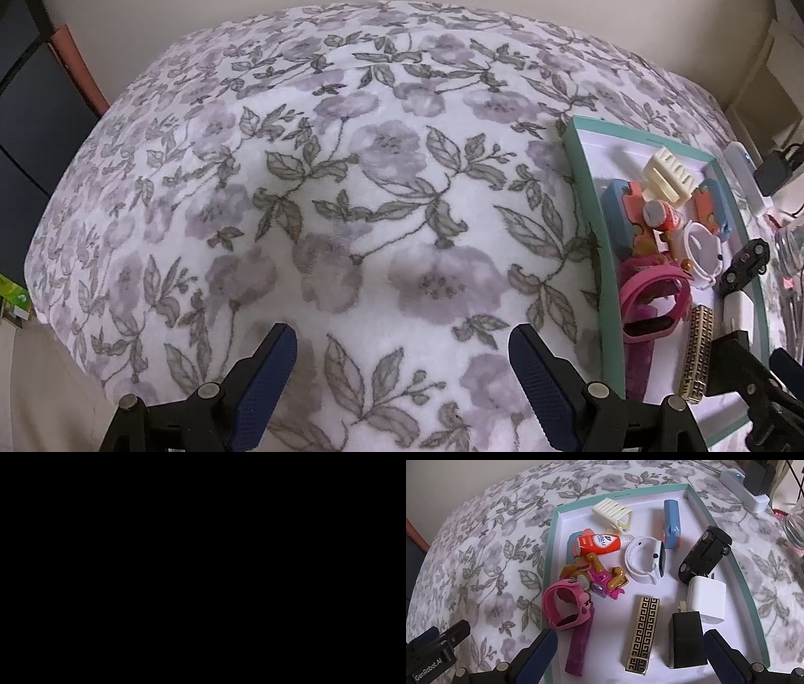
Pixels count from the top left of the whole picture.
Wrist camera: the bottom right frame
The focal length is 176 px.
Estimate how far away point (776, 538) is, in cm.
21.9
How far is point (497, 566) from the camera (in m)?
0.257
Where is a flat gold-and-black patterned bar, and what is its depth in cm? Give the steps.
Location: (644, 635)
Opposite edges: (633, 633), (653, 637)
Span in the image = √((653 − 633)² + (637 − 633)²) = 20 px
Physical span ≈ 2.0 cm
Depth = focal length × physical span / span in the image = 176 × 2.0 / 20 = 17.6 cm
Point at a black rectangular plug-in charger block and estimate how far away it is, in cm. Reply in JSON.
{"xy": [685, 641], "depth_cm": 13.4}
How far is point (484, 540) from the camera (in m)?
0.302
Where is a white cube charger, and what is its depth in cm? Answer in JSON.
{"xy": [707, 601], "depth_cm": 16.0}
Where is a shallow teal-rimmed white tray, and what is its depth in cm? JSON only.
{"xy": [752, 602], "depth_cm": 15.3}
